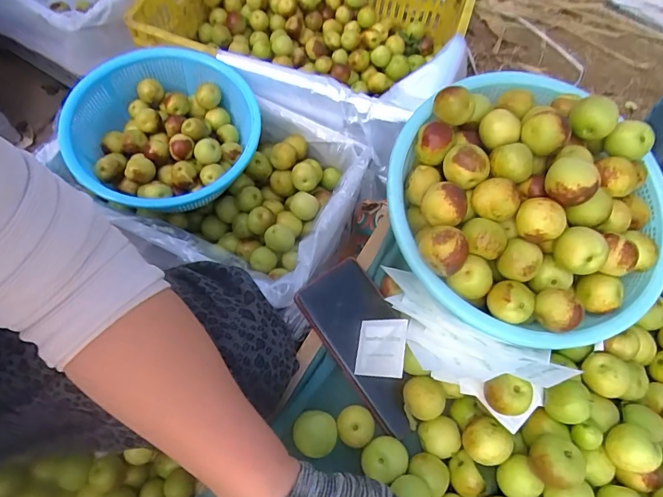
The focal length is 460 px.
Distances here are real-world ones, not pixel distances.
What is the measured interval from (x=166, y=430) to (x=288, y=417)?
5.24 inches

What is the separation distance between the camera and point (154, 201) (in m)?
0.61

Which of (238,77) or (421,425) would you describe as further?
(238,77)

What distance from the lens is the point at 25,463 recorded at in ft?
1.73

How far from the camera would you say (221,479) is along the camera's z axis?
291 millimetres

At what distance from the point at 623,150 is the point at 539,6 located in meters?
0.98

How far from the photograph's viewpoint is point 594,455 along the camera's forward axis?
37.8 centimetres

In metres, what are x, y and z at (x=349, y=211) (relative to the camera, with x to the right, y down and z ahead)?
(0.026, -0.054, 0.666)

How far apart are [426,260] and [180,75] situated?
52.6 cm

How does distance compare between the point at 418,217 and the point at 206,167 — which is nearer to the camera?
the point at 418,217

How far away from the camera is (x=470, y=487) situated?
0.39 m

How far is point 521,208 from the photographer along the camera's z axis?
39.2 cm

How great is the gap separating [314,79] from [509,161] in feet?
1.25

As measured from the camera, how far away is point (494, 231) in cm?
40.3

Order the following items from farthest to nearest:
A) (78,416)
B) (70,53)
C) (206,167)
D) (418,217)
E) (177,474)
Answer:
1. (70,53)
2. (206,167)
3. (177,474)
4. (418,217)
5. (78,416)

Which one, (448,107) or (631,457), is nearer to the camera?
(631,457)

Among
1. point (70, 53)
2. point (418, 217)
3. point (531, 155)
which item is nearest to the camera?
point (531, 155)

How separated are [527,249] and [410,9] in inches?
32.23

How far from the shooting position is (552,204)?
38.5 cm

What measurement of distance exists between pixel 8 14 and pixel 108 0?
189mm

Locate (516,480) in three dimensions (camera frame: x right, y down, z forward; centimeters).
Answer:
(15.0, 18.7, 37.6)

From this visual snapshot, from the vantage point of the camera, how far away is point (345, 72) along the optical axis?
85.1 cm

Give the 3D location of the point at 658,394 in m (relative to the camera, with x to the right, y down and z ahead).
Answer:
(0.307, 0.137, 0.438)
